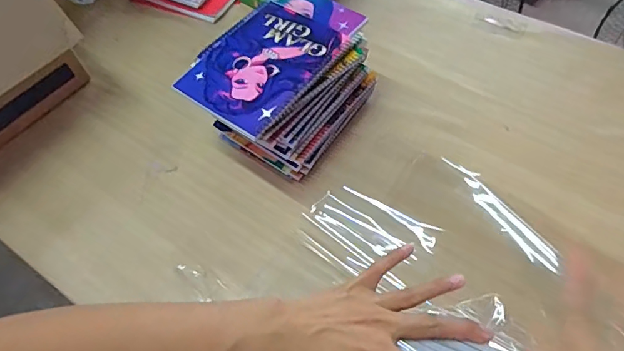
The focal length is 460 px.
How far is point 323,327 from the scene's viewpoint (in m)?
0.366

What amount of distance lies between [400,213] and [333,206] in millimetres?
97

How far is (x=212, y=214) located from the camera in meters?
0.685

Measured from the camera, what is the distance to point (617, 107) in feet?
2.371

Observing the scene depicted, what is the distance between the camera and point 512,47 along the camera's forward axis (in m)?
0.819

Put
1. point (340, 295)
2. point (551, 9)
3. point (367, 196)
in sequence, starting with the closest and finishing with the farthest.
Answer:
point (340, 295)
point (367, 196)
point (551, 9)

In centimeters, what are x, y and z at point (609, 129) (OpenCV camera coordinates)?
(46.9, -7.4, 71.2)

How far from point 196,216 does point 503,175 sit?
1.544ft

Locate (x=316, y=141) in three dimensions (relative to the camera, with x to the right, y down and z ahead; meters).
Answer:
(0.007, -0.051, 0.668)

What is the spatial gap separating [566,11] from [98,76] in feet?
8.050

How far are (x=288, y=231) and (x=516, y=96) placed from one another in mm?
443

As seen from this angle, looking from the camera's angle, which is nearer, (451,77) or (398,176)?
(398,176)

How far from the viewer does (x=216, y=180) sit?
71.6cm

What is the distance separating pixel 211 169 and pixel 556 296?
20.09 inches

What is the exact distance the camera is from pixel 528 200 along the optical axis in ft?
2.249

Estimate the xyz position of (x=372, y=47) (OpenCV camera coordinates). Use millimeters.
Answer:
(105, -224, 785)

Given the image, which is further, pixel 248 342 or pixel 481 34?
pixel 481 34

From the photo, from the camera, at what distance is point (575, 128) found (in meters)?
0.723

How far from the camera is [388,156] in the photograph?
712 millimetres

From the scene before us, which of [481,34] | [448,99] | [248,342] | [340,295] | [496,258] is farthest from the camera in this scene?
[481,34]

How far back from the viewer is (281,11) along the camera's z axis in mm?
655

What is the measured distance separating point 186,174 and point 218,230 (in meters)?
0.118

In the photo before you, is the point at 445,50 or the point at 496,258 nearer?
the point at 496,258
